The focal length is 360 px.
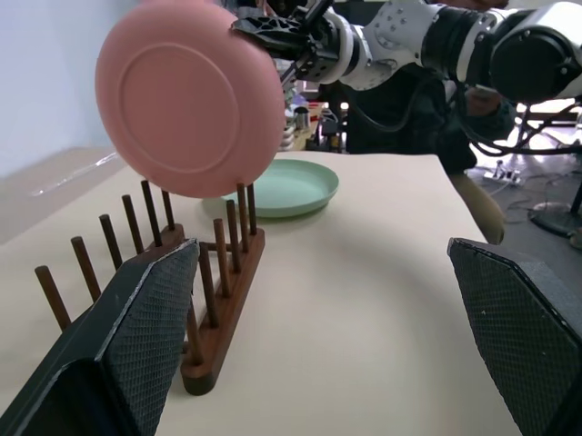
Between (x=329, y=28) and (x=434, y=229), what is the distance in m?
0.264

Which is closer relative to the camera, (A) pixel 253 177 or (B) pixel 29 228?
(A) pixel 253 177

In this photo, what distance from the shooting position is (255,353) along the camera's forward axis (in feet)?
0.916

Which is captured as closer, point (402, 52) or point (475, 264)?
point (475, 264)

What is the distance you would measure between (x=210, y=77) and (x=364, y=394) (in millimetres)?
276

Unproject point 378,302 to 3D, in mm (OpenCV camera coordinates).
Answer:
(81, 75, 328)

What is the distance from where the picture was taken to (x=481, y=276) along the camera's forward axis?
0.281 ft

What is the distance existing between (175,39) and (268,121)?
0.329 ft

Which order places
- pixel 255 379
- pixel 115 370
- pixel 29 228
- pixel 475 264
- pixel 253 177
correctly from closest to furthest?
pixel 115 370, pixel 475 264, pixel 255 379, pixel 253 177, pixel 29 228

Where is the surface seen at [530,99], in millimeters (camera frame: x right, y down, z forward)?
(198, -102, 289)

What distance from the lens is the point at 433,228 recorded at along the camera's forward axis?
17.49 inches

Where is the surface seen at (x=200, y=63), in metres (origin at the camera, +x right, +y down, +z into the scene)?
(-0.075, -0.133, 0.293)

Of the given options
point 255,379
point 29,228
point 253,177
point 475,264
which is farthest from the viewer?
point 29,228

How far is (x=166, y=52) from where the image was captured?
29.1 cm

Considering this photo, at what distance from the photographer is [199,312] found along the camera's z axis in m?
0.318

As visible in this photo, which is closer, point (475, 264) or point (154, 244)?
point (475, 264)

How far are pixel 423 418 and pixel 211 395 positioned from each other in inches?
5.63

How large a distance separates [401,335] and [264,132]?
0.213m

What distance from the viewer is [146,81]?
1.001 ft

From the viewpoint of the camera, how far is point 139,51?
292 mm

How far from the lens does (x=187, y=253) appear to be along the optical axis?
0.311 feet

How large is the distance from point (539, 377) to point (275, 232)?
15.21 inches

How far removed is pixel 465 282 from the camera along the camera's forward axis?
93 mm
